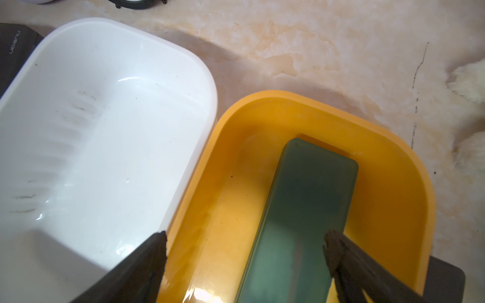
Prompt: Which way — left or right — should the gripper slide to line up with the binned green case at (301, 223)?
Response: right

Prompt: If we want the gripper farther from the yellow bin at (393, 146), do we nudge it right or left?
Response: left

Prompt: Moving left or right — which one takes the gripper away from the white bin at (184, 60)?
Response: right

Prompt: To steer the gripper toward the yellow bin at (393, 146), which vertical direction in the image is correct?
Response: up

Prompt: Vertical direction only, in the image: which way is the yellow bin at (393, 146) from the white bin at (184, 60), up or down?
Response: down

